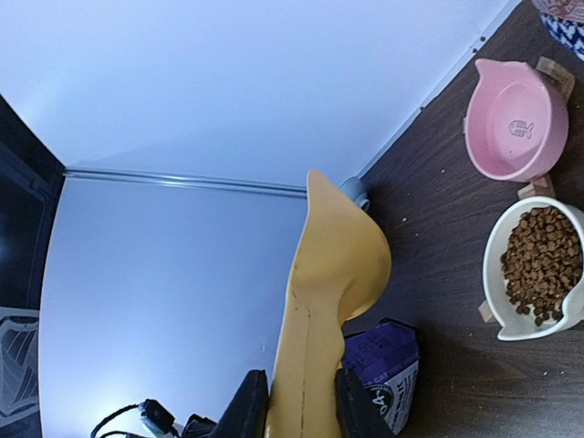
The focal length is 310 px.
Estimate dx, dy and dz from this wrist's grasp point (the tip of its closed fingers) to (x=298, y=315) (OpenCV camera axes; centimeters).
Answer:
(-0.1, -1.9, 1.6)

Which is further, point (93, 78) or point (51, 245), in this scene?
point (51, 245)

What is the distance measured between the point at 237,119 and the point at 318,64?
23.5cm

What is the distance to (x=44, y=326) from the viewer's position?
684mm

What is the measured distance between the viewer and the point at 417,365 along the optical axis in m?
0.41

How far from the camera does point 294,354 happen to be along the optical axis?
0.306ft

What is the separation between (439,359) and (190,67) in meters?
0.63

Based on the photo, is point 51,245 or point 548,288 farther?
point 51,245

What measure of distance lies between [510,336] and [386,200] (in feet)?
1.51

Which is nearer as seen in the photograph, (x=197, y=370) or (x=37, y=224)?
(x=197, y=370)

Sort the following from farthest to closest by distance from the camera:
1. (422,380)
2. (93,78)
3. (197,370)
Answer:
(197,370), (93,78), (422,380)

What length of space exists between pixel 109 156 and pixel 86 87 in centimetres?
32.1

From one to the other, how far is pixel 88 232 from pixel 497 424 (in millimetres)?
1052

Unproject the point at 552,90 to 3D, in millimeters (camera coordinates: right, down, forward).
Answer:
(235, -116, 200)

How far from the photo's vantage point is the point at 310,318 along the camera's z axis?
107mm

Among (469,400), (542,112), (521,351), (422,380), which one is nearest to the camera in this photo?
(542,112)

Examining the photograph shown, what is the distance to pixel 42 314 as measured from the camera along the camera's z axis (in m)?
0.69

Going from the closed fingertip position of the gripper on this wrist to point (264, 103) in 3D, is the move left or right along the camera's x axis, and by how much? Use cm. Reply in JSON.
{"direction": "left", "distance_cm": 6.7}

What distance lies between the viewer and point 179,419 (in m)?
0.70

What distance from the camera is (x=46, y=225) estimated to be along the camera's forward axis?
220.9 centimetres

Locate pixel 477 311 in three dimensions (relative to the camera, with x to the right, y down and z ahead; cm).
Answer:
(23.1, 12.1, 33.7)

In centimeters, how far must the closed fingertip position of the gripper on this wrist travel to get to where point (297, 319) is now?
2.3

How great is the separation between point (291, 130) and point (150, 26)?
14.82 inches

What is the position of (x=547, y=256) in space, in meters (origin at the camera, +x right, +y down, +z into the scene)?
(0.213, 0.034, 0.203)

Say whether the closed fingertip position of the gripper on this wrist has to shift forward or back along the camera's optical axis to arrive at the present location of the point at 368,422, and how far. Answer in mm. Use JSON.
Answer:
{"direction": "back", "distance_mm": 32}

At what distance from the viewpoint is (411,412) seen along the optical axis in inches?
16.80

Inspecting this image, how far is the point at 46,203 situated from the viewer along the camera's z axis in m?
2.21
